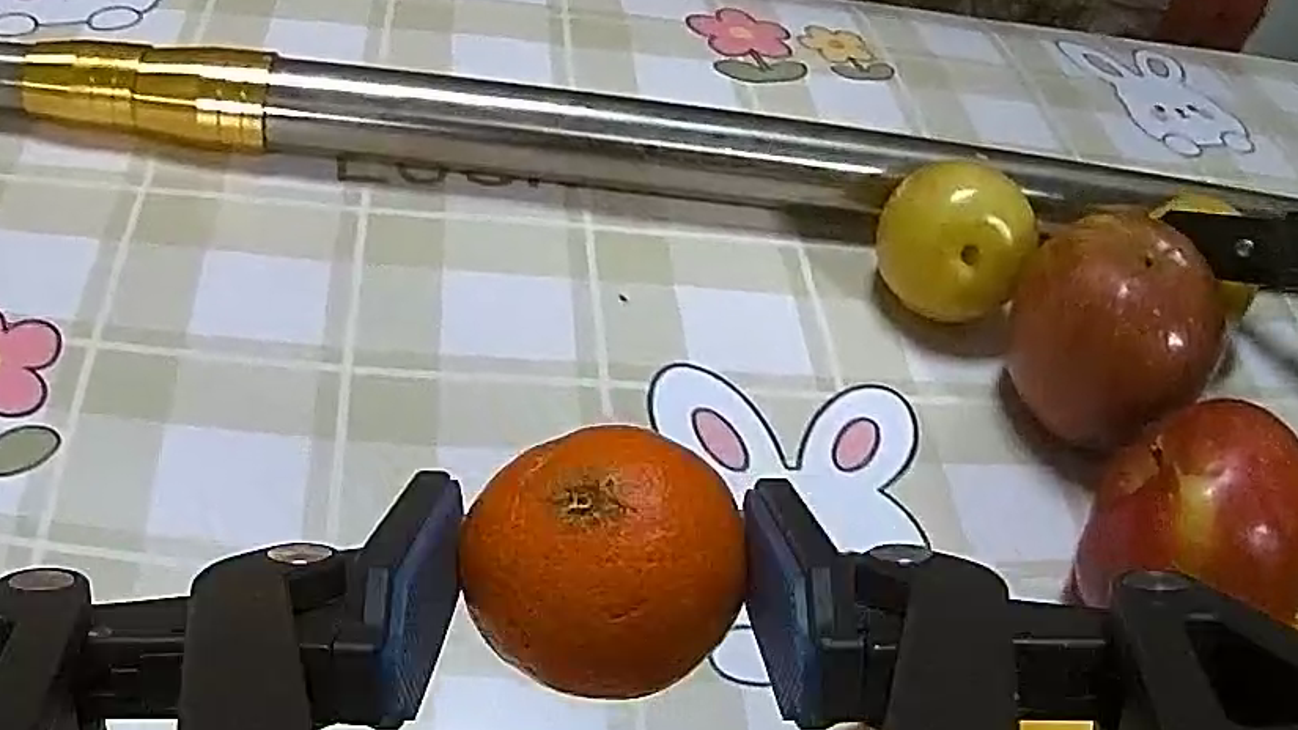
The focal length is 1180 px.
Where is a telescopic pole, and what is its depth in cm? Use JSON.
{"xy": [461, 123], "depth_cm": 34.5}
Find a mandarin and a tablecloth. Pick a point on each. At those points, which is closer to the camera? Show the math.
Mandarin: at (603, 560), depth ≈ 13.0 cm
Tablecloth: at (241, 309), depth ≈ 30.1 cm
Depths: 13.0 < 30.1
Closer: mandarin
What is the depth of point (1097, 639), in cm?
9.2
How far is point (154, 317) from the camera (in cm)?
29.2
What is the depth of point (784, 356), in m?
0.324
